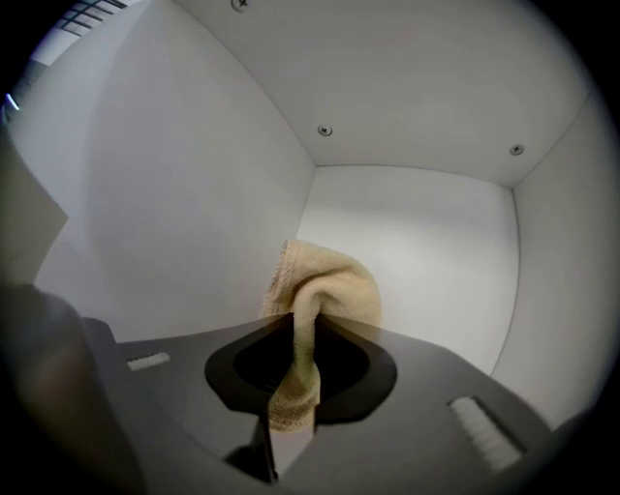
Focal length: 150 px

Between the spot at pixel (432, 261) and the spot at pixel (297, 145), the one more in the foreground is the spot at pixel (432, 261).
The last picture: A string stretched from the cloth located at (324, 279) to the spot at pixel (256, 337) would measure 2.2 in.
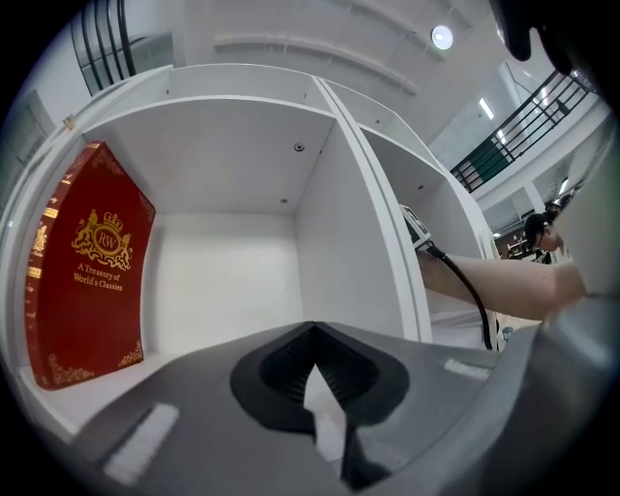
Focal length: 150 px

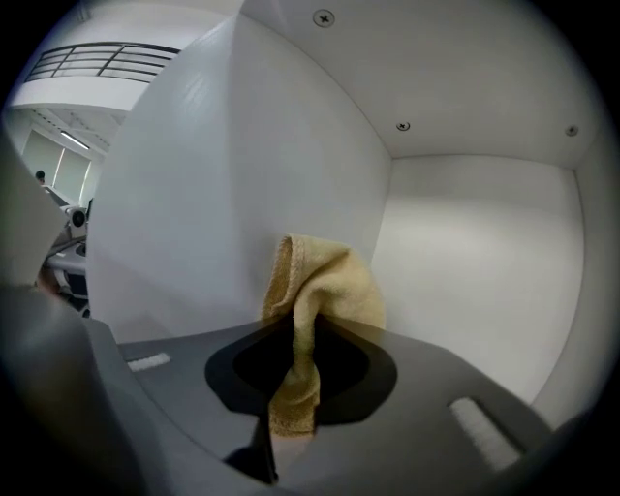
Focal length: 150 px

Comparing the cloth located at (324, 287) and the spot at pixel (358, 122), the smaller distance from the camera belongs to the cloth located at (324, 287).
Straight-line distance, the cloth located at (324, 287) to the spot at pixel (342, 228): 2.5 in.
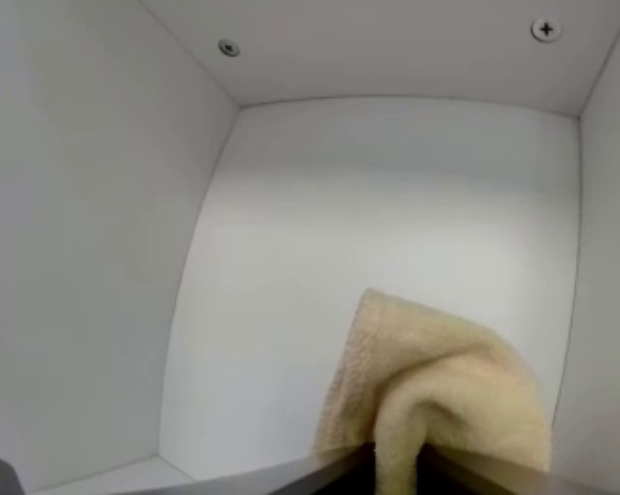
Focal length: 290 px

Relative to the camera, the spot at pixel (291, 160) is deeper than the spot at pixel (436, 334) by 4.5 in.
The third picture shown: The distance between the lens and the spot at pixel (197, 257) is 2.6 in.
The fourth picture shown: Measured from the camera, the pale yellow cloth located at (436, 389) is 3.3 in away.
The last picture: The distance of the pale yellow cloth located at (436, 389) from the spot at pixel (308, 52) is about 7.7 in.
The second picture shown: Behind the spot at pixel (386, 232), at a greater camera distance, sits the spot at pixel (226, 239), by 7.5 in.
